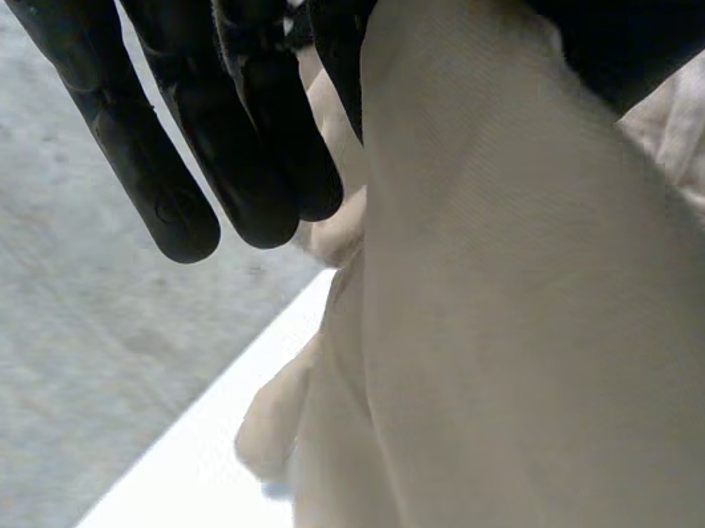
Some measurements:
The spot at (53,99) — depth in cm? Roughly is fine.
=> 64
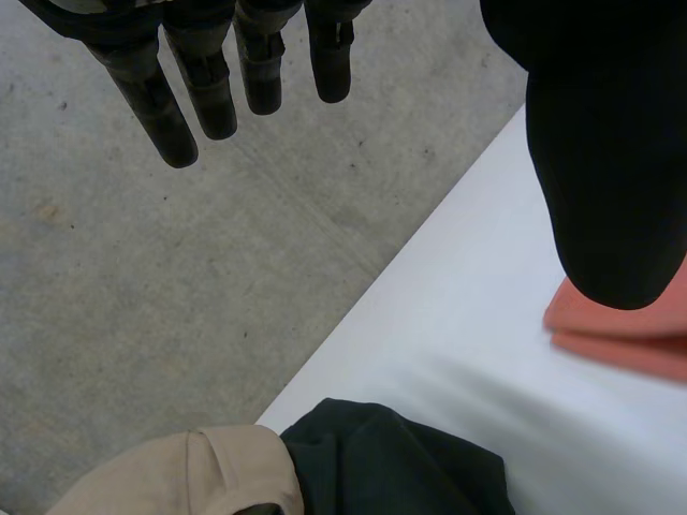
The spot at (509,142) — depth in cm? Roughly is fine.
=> 67
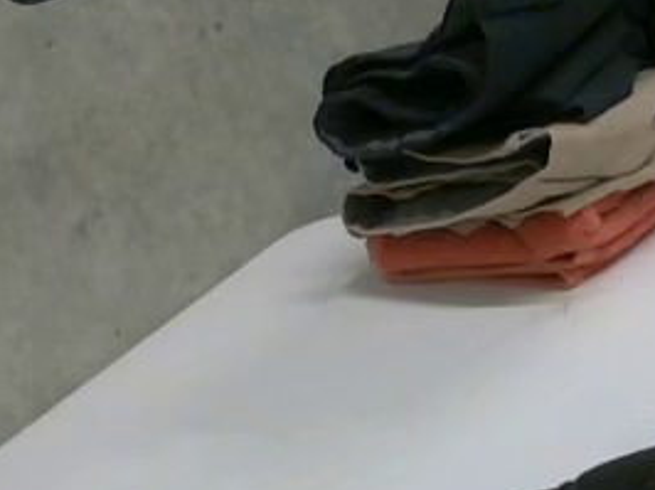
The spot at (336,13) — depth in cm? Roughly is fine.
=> 106
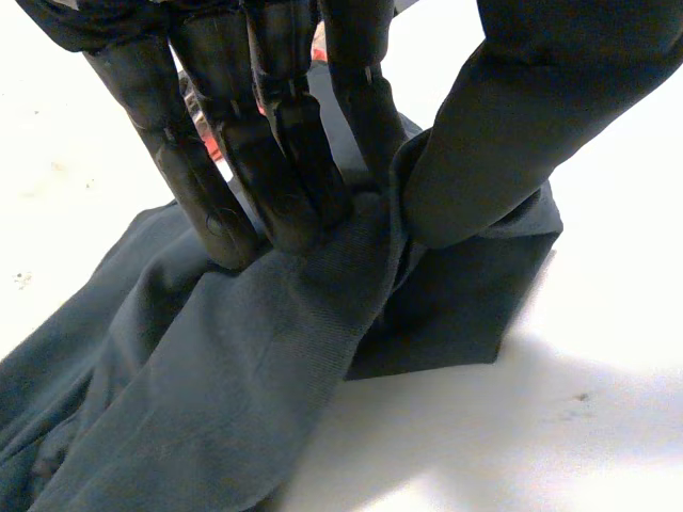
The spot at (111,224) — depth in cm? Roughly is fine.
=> 79
